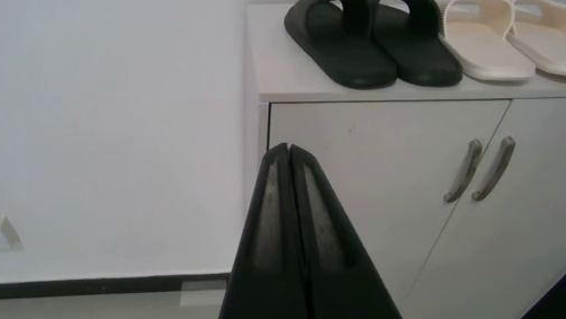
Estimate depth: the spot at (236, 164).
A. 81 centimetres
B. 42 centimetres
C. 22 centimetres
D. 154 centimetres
A.
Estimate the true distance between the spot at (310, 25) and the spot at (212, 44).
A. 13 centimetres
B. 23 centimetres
B.
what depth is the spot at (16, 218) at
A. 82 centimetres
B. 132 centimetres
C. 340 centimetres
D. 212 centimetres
A.
